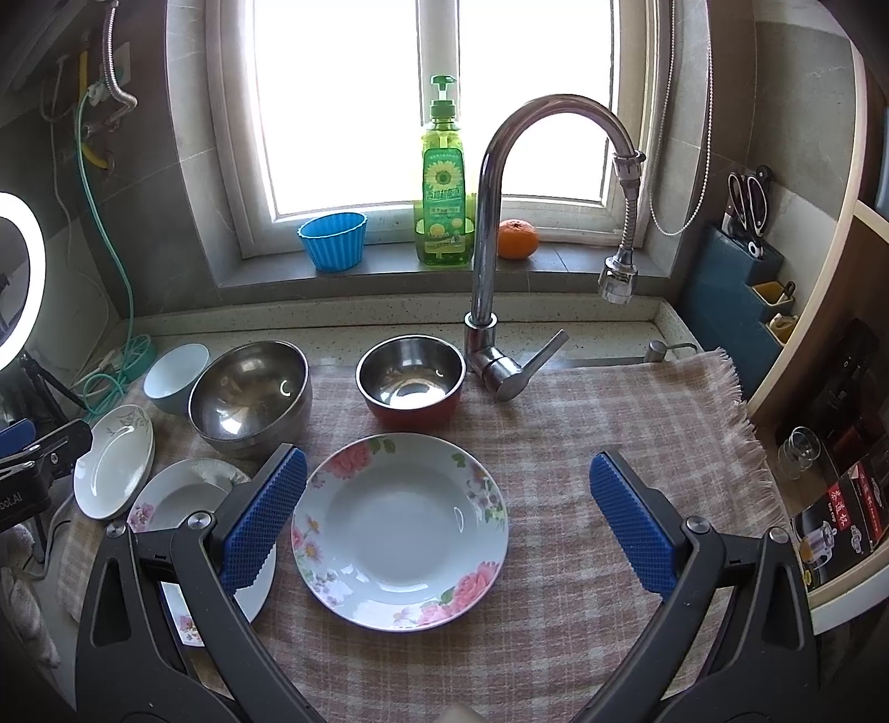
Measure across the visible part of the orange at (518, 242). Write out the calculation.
Actual size ≈ 6.3 cm
Opposite edges: (518, 219), (518, 260)
Size in pixels = 260 - 219 = 41 px
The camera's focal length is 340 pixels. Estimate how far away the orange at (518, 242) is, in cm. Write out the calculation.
Depth = focal length · actual size / size in pixels = 340 · 6.3 / 41 = 52.2 cm
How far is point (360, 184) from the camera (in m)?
0.547
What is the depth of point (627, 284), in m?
0.375
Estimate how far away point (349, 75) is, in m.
0.411
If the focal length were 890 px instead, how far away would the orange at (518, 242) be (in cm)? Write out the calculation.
Depth = focal length · actual size / size in pixels = 890 · 6.3 / 41 = 136.8 cm
